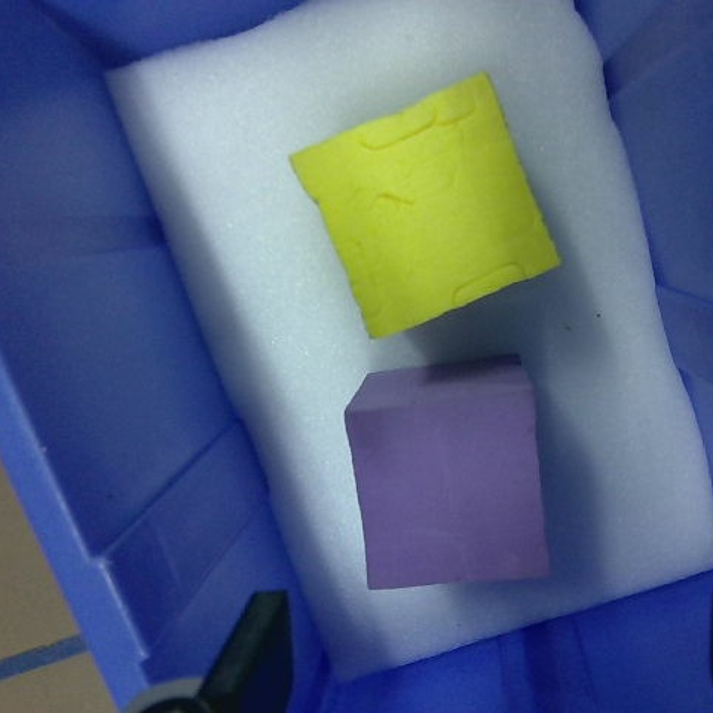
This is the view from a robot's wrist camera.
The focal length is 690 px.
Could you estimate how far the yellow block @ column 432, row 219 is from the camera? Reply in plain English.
Estimated at 19.7 centimeters.
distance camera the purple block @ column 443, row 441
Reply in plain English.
21.1 centimeters, roughly.
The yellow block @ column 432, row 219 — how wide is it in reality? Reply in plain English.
About 5.7 centimeters, judging by the image.
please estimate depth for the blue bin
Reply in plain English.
The blue bin sits about 19.2 centimeters away.
